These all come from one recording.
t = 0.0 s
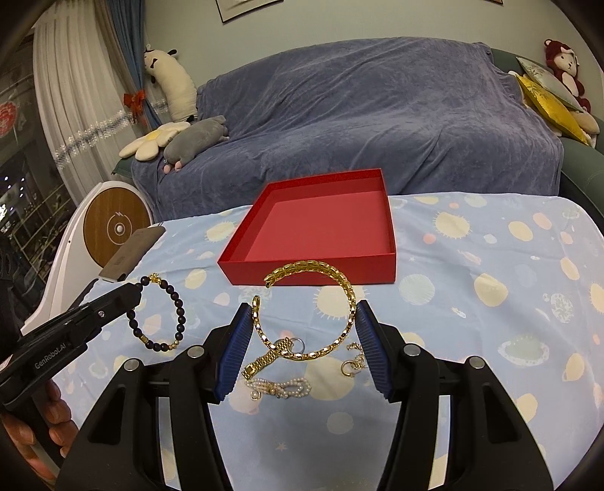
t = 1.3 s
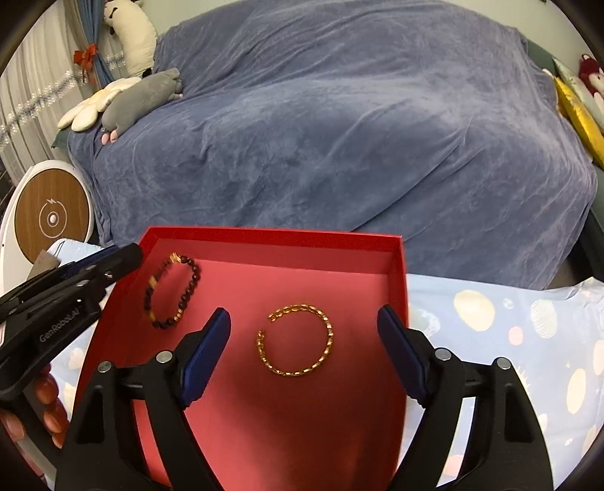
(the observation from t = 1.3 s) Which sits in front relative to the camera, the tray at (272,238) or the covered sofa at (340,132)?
the tray
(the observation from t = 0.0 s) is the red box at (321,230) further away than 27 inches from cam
no
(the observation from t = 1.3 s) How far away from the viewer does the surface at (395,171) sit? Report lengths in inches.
20 inches
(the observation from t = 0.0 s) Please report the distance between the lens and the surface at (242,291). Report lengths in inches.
13 inches
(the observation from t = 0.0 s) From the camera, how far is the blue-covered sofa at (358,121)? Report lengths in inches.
35 inches
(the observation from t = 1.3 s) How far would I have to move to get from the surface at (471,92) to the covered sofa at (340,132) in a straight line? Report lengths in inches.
22 inches
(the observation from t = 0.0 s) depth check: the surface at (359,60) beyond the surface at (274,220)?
yes
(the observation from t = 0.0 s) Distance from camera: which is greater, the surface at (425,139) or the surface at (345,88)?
the surface at (345,88)
